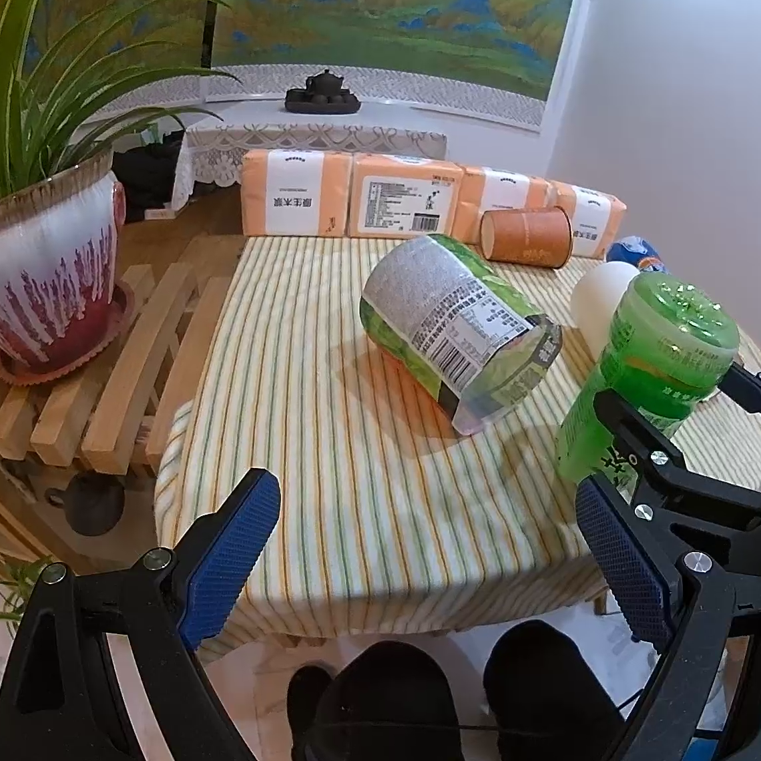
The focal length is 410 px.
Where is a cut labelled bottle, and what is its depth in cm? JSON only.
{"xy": [460, 330], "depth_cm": 19.9}
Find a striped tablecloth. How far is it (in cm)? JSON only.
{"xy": [320, 436], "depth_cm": 21.8}
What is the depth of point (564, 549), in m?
0.187
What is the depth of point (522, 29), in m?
1.312
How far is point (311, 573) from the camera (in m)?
0.158
